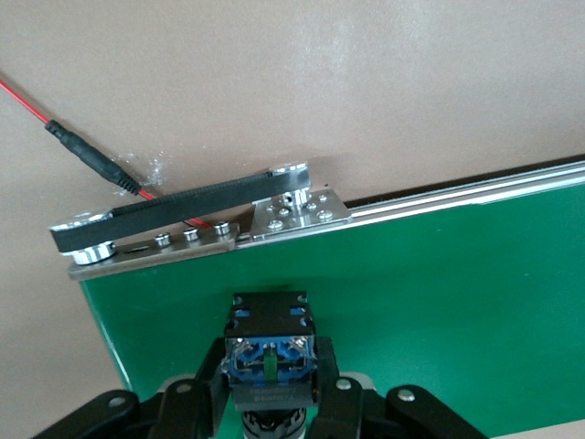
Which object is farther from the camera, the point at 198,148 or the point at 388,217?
the point at 198,148

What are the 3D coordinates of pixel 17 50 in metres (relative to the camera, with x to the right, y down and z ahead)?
(-0.150, -0.094, 0.191)

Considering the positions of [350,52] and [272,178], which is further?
[350,52]

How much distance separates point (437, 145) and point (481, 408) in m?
0.157

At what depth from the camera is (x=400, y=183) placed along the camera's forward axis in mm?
231

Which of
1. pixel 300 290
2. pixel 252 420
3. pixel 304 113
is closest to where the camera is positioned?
pixel 252 420

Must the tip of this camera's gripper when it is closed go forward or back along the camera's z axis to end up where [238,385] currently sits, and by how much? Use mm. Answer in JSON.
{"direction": "back", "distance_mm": 31}

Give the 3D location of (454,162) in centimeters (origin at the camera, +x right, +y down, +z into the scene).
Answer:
(10.4, -4.0, 23.0)

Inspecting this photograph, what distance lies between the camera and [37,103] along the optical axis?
200 mm

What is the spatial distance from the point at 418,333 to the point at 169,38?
0.208 meters

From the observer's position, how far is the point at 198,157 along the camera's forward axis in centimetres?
21.6

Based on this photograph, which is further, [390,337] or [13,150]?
[13,150]

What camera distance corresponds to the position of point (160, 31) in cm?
19.3

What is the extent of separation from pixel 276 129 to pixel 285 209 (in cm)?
5.6

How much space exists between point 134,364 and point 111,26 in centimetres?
18.1

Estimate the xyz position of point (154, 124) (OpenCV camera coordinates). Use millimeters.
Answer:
(-83, -58, 208)

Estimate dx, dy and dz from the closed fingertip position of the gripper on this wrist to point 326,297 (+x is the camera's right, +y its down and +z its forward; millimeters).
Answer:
(26, -26, 9)

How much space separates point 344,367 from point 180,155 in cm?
15.4

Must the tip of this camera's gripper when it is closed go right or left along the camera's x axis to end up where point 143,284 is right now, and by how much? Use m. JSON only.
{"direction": "left", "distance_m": 0.062}

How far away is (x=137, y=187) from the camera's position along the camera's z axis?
0.704 ft

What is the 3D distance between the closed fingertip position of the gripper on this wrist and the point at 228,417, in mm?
58

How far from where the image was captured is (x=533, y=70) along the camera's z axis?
21.6cm

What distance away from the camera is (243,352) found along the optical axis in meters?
0.133

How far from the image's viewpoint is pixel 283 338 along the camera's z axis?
131mm

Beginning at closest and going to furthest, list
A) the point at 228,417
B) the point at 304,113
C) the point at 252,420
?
the point at 252,420, the point at 228,417, the point at 304,113

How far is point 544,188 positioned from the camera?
0.164 metres
